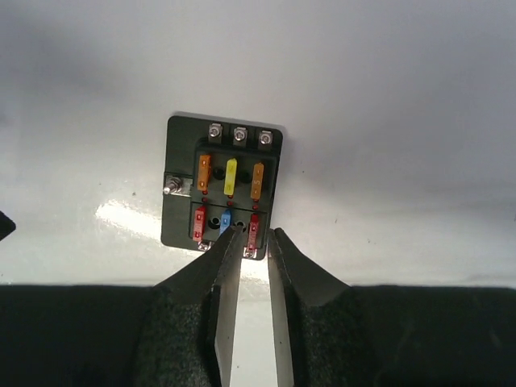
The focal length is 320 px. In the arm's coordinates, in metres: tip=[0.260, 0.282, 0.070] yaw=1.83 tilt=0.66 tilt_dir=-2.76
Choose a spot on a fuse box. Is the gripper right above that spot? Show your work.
Fuse box: pixel (221, 161)
Spot straight below the gripper: (256, 214)
Error right in the picture ≈ -0.019 m
Error up in the picture ≈ 0.030 m
Picture right, in the arm's axes = (cos(yaw), sin(yaw)) = (cos(1.83), sin(1.83)) = (-0.256, 0.967)
Picture up, in the arm's axes = (-sin(yaw), cos(yaw)) = (-0.967, -0.256)
Move = error right * picture right + error up * picture up = -0.019 * (-0.256, 0.967) + 0.030 * (-0.967, -0.256) = (-0.024, -0.026) m
Goal = tip + move = (0.260, 0.282) + (-0.024, -0.026) = (0.236, 0.256) m
Distance to move = sqrt((-0.024)^2 + (-0.026)^2) = 0.035 m
Lined up (within 0.02 m)? 0.035 >= 0.02, so no
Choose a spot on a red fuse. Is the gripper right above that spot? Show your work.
Red fuse: pixel (199, 218)
Spot straight below the gripper: (256, 214)
Error right in the picture ≈ -0.030 m
Error up in the picture ≈ 0.000 m
Picture right, in the arm's axes = (cos(yaw), sin(yaw)) = (cos(1.83), sin(1.83)) = (-0.256, 0.967)
Picture up, in the arm's axes = (-sin(yaw), cos(yaw)) = (-0.967, -0.256)
Move = error right * picture right + error up * picture up = -0.030 * (-0.256, 0.967) + 0.000 * (-0.967, -0.256) = (0.008, -0.029) m
Goal = tip + move = (0.260, 0.282) + (0.008, -0.029) = (0.268, 0.253) m
Distance to move = sqrt(0.008^2 + (-0.029)^2) = 0.030 m
Lined up (within 0.02 m)? 0.030 >= 0.02, so no
